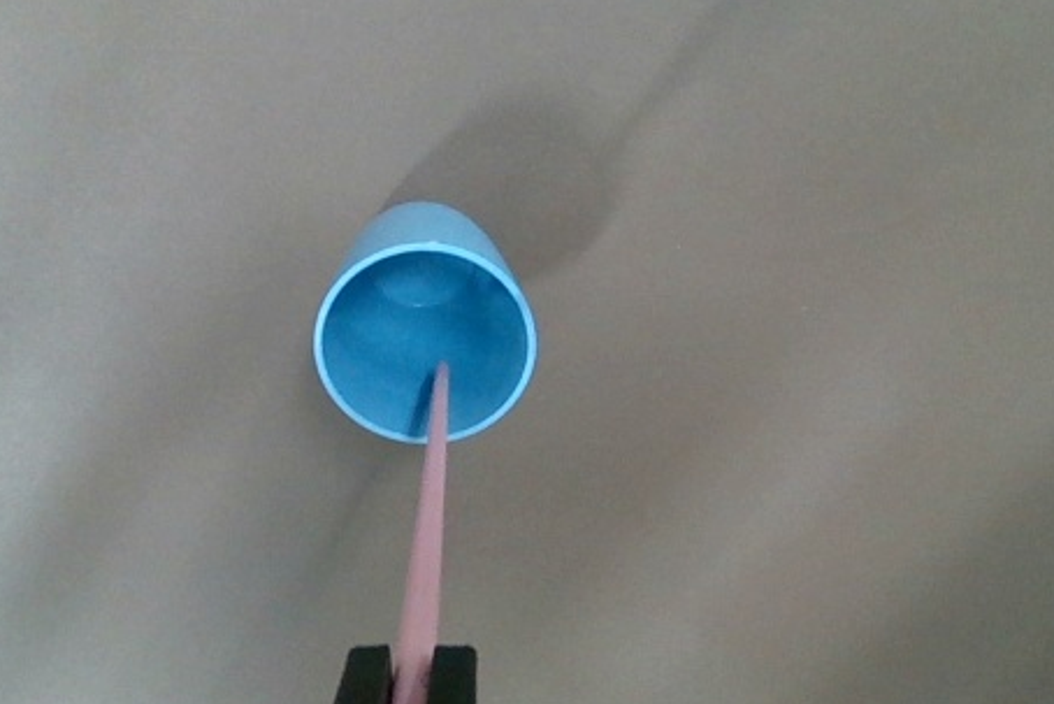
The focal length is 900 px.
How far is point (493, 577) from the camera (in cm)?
48.9
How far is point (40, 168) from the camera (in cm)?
38.2
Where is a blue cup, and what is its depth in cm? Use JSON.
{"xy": [423, 296], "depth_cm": 40.5}
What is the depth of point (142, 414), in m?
0.43
